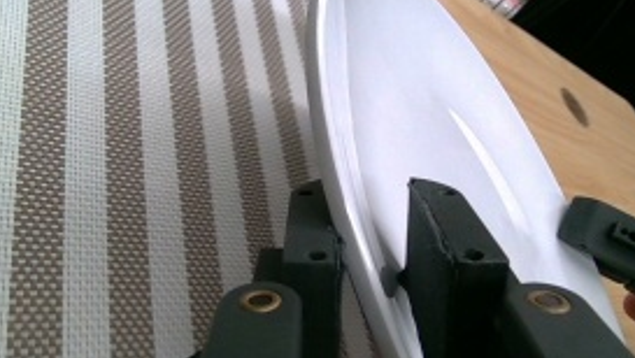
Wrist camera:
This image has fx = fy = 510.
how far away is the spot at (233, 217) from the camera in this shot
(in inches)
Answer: 6.6
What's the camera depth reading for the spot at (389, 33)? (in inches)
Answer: 7.7
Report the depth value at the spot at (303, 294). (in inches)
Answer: 3.1
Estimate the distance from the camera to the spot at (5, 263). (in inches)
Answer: 4.7
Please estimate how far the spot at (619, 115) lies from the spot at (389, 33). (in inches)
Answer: 21.5
